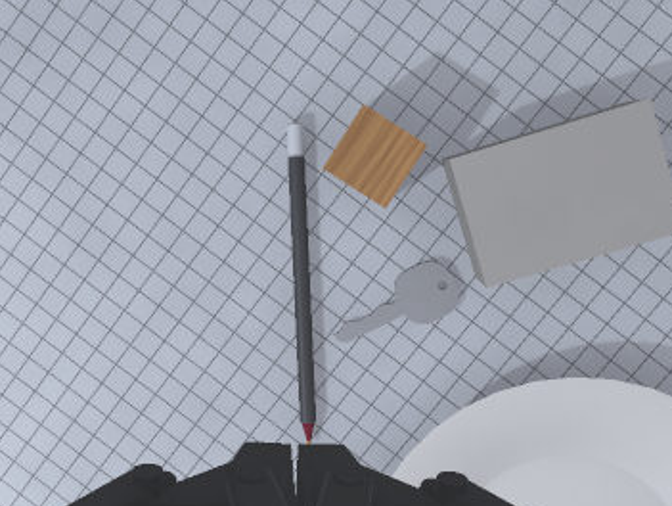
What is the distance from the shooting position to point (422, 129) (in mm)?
352

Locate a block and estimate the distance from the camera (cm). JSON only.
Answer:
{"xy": [374, 156], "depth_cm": 32.4}

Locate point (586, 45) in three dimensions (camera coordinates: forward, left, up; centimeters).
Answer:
(34.7, -10.1, 8.4)

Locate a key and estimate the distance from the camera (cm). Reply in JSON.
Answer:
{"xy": [410, 301], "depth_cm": 35.7}

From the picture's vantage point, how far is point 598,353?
362mm

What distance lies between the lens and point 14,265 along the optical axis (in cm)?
36.1

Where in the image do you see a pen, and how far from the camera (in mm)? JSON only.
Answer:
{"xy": [301, 276], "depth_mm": 353}

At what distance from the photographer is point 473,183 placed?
32.5 cm

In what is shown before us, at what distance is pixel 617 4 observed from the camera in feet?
1.13

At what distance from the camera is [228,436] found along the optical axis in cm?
36.9

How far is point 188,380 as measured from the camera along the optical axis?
1.202 feet

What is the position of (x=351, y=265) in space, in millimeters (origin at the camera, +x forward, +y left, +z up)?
(359, -6, -6)

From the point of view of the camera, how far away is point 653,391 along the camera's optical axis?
344 mm
